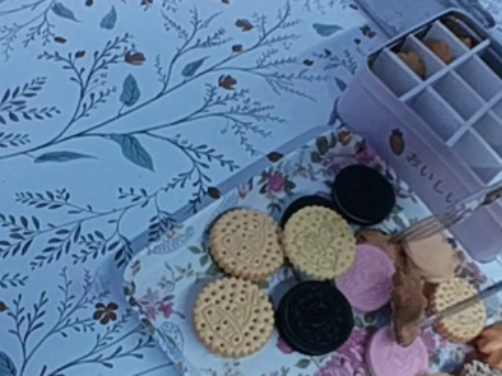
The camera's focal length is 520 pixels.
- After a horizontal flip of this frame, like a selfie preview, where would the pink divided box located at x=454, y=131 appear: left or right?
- Left.
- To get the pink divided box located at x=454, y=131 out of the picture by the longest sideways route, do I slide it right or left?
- Left.
